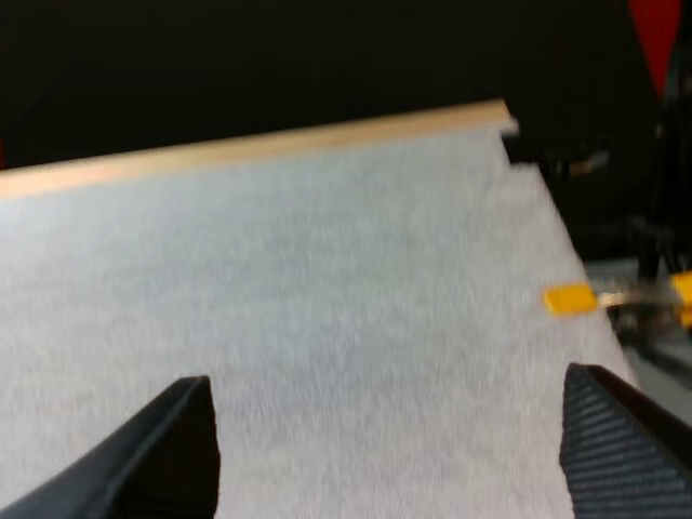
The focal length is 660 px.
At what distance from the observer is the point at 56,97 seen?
0.70 metres

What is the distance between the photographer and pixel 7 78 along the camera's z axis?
2.334 ft

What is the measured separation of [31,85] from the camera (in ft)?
2.32

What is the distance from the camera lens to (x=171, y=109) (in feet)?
2.29

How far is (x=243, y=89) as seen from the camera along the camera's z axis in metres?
0.71

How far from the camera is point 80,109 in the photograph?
27.41 inches
